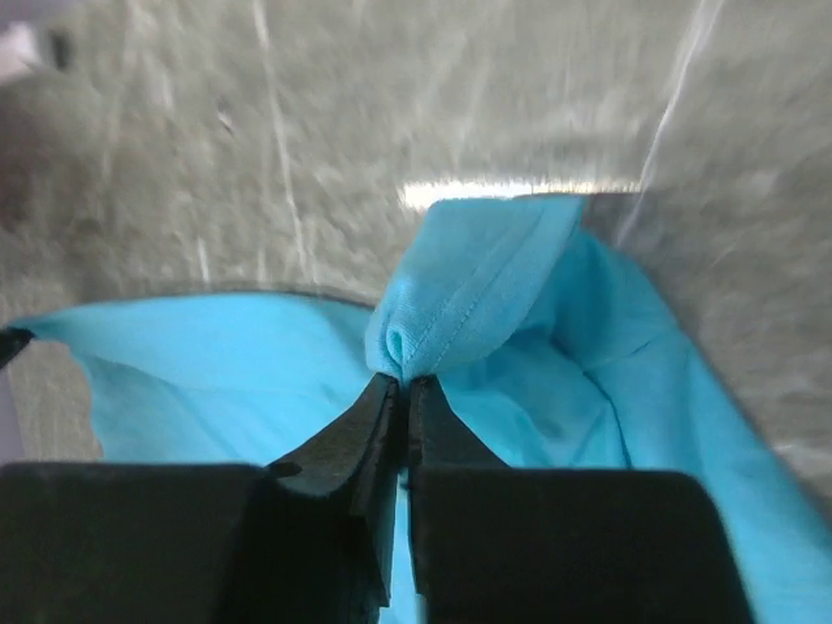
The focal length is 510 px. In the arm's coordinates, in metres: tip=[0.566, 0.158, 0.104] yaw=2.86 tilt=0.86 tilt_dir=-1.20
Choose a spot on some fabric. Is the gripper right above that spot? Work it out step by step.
Fabric: pixel (559, 354)
Where the gripper would land: (509, 325)
Error right in the image ≈ 0.016 m
Error up in the image ≈ -0.012 m
Image right, in the arm's axes = (cos(yaw), sin(yaw)) = (cos(2.86), sin(2.86)) = (-0.961, 0.278)
Image up, in the arm's axes = (-sin(yaw), cos(yaw)) = (-0.278, -0.961)
Move = error right * image right + error up * image up = 0.016 * (-0.961, 0.278) + (-0.012) * (-0.278, -0.961) = (-0.012, 0.016) m
Target = tip + move = (0.566, 0.158) + (-0.012, 0.016) = (0.554, 0.174) m
Distance to move = sqrt((-0.012)^2 + 0.016^2) = 0.02000 m
Lined up (within 0.02 m)? 0.02000 >= 0.02, so no
